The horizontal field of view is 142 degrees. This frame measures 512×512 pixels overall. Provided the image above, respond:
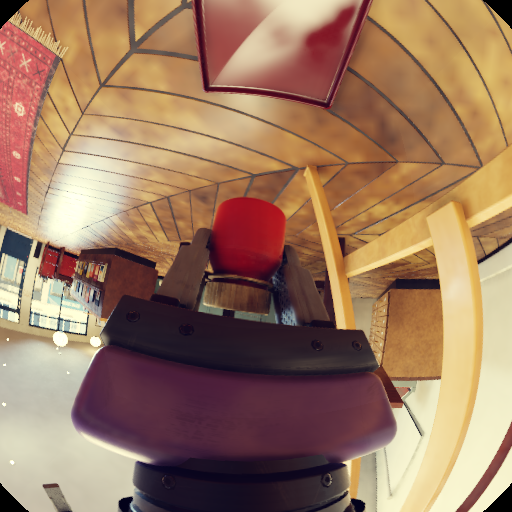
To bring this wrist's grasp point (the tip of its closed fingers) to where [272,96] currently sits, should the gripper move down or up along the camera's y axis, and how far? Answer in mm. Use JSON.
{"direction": "up", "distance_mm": 284}

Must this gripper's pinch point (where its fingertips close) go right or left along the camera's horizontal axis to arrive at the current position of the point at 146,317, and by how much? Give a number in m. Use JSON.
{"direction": "left", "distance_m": 0.025}

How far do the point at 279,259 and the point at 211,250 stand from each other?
1.71 inches

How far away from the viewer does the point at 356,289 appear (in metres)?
2.262

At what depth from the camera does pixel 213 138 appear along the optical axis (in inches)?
17.56

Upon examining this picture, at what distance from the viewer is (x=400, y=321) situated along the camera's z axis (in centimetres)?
136.3

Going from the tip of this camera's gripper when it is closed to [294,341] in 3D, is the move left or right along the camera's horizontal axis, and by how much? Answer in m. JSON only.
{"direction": "right", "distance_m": 0.022}

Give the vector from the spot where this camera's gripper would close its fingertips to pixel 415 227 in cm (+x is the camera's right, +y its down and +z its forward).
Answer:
(19.3, -3.0, 3.3)

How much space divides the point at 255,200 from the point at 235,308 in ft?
0.218

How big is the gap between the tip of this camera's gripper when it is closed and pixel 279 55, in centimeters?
33.0

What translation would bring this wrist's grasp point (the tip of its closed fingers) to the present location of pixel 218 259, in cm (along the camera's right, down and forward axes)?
(-1.4, 0.5, -2.9)

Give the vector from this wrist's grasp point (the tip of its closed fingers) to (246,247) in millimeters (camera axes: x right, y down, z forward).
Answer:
(4, -2, -36)

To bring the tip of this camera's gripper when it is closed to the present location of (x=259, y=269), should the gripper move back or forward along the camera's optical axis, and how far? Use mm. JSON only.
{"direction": "back", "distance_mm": 31}

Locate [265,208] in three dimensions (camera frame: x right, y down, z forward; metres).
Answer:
(0.006, -0.030, 0.126)

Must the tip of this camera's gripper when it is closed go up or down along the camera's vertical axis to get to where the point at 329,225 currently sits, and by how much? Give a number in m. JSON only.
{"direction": "up", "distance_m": 0.062}

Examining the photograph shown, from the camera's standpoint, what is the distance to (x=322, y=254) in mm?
1196

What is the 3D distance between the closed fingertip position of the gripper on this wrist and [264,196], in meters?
0.571

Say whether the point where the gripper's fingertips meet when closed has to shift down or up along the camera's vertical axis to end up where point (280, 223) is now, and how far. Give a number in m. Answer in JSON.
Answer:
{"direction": "up", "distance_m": 0.019}

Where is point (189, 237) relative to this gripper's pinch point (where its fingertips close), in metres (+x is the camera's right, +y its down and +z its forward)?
(-0.416, -0.116, 1.114)

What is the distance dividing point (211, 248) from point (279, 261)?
0.044 m
